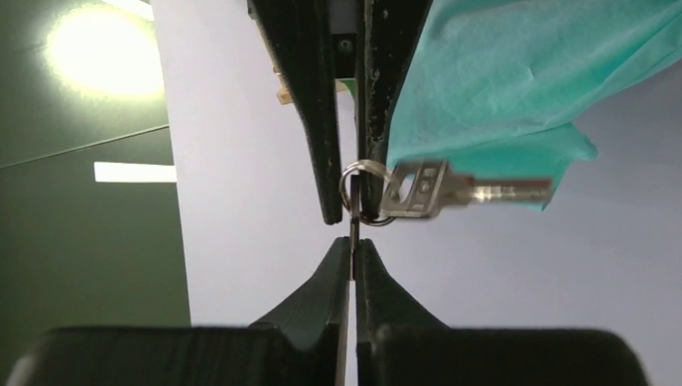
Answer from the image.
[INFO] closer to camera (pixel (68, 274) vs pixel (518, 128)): Pixel (518, 128).
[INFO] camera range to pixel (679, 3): 39.6 cm.
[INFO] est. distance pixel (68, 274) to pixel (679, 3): 197.3 cm.
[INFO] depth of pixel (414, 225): 70.5 cm.
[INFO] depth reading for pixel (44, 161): 171.2 cm.
